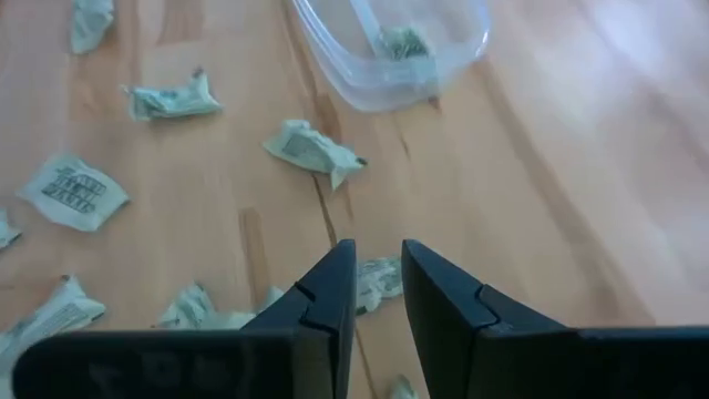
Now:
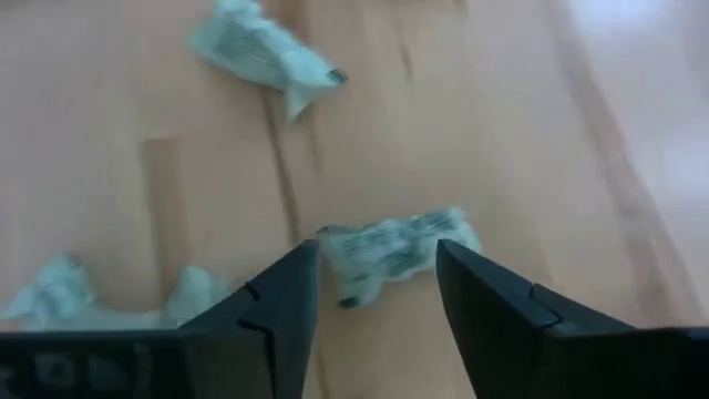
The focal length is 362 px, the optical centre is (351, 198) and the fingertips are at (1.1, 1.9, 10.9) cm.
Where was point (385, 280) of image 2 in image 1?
[383, 294]
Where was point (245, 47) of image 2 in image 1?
[304, 147]
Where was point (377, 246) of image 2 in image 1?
[375, 271]
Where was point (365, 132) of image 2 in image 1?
[382, 196]
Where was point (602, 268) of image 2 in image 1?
[560, 278]
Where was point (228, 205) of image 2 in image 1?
[295, 248]
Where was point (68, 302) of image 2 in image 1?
[199, 311]
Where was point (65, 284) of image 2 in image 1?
[196, 300]
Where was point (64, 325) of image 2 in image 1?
[198, 325]
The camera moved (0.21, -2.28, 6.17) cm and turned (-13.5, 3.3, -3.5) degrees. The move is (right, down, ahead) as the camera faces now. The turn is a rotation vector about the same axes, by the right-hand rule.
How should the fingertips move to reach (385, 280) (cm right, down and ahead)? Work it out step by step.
Same point in image 1: (383, 294)
Lens distortion: small
Without the rotation = (383, 294) rotated by (13.5, -3.3, 3.5) degrees = (358, 207)
Disparity in y = 207 - 280 = -73 px
Pixels from centre = 207 - 198 = 9 px
Depth = (focal length · move down - pixels from centre · move ahead) / disparity = (362 · (-2.28) - 9 · 6.17) / (-73) = (-825.36 - 55.53) / (-73) = -880.89 / (-73) = 12.1 cm
Right of the camera = (x - centre x) · depth / focal length = (385 - 351) · 12.1 / 362 = 1.1 cm
Down from the camera = (y - centre y) · depth / focal length = (280 - 198) · 12.1 / 362 = 2.7 cm
Offset = (right, down, depth) - fingertips = (1.1, 2.7, 12.1) - (1.1, 1.9, 10.9) = (0.0, 0.8, 1.2) cm
Is that point where the fingertips would close? maybe
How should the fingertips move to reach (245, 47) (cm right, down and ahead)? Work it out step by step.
Same point in image 1: (304, 147)
Lens distortion: small
Without the rotation = (304, 147) rotated by (13.5, -3.3, 3.5) degrees = (285, 51)
Disparity in x = 285 - 245 = 40 px
Pixels from centre = 285 - 351 = -66 px
Depth = (focal length · move right - pixels from centre · move ahead) / disparity = (362 · 0.21 - (-66) · 6.17) / 40 = (76.02 - (-407.22)) / 40 = 483.24 / 40 = 12.1 cm
Right of the camera = (x - centre x) · depth / focal length = (245 - 351) · 12.1 / 362 = -3.5 cm
Down from the camera = (y - centre y) · depth / focal length = (47 - 198) · 12.1 / 362 = -5.0 cm
Offset = (right, down, depth) - fingertips = (-3.5, -5.0, 12.1) - (1.1, 1.9, 10.9) = (-4.6, -6.9, 1.2) cm
Is that point where the fingertips would close? no
